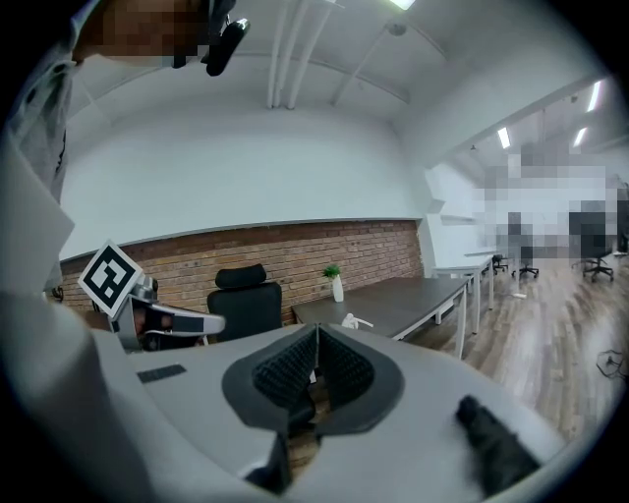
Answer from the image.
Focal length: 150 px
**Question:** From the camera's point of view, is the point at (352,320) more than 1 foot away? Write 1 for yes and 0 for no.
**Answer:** 1

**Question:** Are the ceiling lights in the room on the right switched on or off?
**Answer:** They are switched on and glowing white.

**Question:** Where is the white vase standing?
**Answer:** It is standing on the dark-topped table in front of the brick wall.

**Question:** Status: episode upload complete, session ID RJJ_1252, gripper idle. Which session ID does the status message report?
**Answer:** RJJ_1252

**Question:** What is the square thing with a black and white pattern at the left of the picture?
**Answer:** It is a printed visual marker tag, the kind cameras use for tracking.

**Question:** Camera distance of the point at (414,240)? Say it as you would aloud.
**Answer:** six feet

